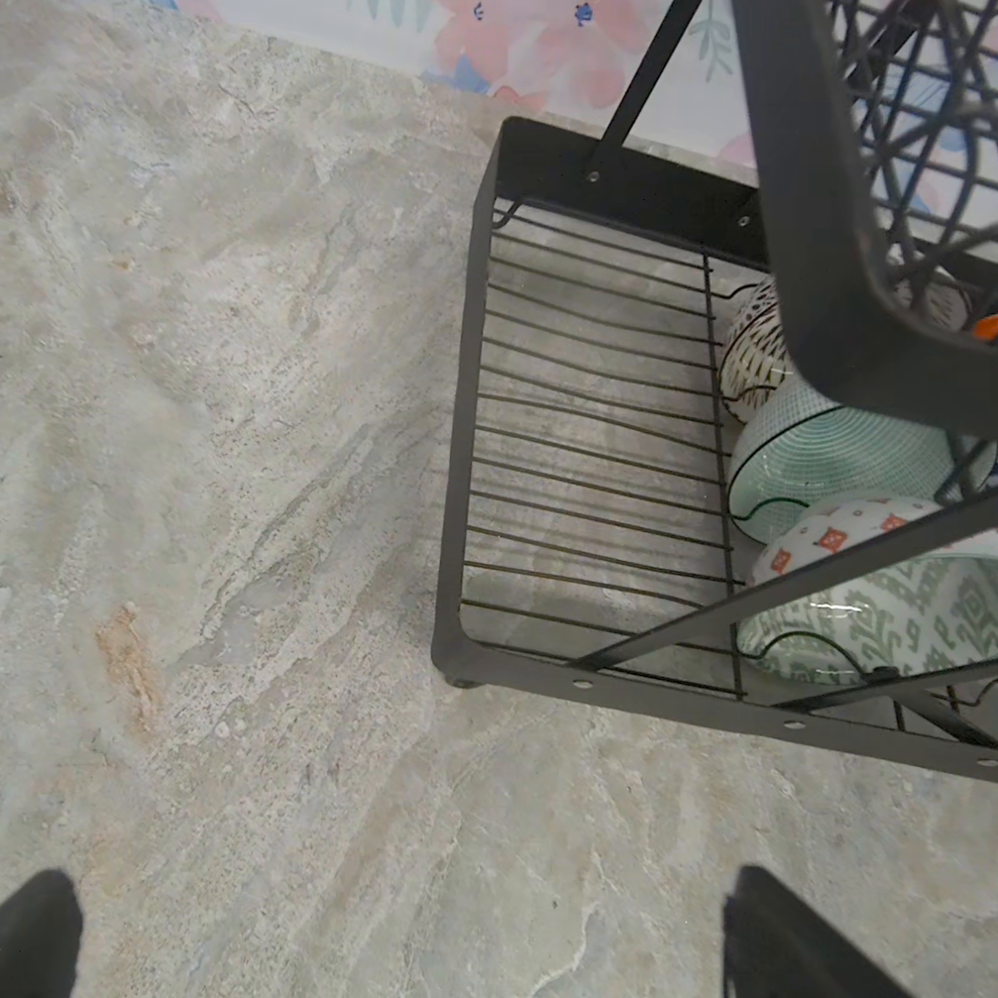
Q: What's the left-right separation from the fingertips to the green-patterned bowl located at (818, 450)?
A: About 21.7 cm to the right, I think.
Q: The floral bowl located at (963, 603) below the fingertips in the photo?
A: No.
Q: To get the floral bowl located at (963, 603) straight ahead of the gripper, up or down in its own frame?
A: Shift down.
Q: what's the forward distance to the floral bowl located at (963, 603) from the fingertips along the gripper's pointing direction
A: Estimated 20.0 cm.
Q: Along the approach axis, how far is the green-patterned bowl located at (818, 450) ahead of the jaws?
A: About 25.7 cm, forward only.
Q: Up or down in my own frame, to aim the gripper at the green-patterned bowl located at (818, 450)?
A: Shift down.
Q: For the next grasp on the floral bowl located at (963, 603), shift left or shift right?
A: Right, judging by the image.
